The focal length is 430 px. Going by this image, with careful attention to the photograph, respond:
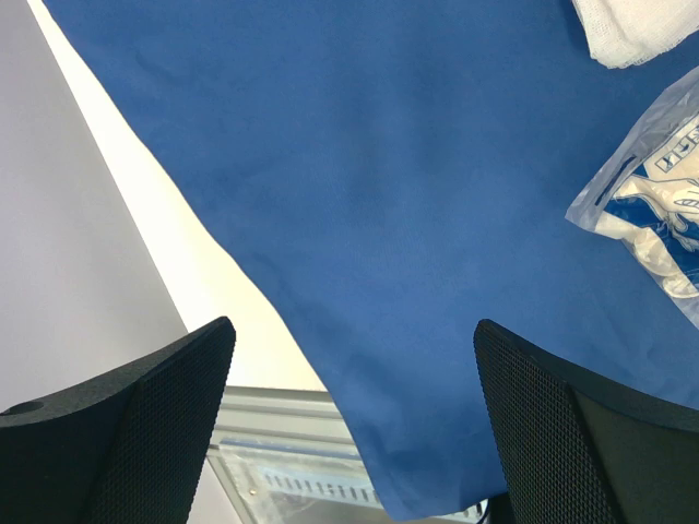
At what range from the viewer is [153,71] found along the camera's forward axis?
0.236 metres

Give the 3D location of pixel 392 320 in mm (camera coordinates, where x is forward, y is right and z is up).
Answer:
(274, 23, -36)

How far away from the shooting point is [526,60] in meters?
0.183

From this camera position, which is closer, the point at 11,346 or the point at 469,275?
the point at 469,275

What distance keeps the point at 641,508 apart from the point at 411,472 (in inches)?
9.43

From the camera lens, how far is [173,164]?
0.855 feet

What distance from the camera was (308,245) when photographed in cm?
26.4

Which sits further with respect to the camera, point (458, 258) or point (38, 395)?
point (38, 395)

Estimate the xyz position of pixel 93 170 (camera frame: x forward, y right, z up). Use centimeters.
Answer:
(29.5, -18.4, 6.6)

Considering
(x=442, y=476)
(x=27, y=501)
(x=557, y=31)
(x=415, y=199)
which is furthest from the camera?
(x=442, y=476)

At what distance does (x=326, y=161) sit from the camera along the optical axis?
234mm

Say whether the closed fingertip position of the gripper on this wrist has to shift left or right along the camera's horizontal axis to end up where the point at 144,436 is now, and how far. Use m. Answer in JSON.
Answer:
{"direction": "left", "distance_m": 0.042}

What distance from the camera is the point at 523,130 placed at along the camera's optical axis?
0.197m

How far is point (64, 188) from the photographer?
0.299 metres

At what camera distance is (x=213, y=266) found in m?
0.307

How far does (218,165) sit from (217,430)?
10.79 inches

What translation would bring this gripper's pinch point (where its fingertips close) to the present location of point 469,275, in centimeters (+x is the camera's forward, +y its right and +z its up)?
(9.4, 6.5, 1.4)

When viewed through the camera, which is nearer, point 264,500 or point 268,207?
point 268,207

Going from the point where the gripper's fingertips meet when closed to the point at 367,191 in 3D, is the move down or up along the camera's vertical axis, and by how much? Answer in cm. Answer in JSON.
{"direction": "up", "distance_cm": 6.1}

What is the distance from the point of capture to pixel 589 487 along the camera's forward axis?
7.6cm

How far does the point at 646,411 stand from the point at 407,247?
180 mm

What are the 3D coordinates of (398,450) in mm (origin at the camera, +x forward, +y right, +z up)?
(291, 28, -127)

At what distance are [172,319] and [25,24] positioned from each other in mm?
217

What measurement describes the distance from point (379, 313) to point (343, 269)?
0.038 metres

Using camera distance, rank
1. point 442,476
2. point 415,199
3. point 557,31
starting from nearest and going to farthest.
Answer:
point 557,31 < point 415,199 < point 442,476

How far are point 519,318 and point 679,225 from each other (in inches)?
3.61

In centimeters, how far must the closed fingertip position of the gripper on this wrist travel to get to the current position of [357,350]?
14.6
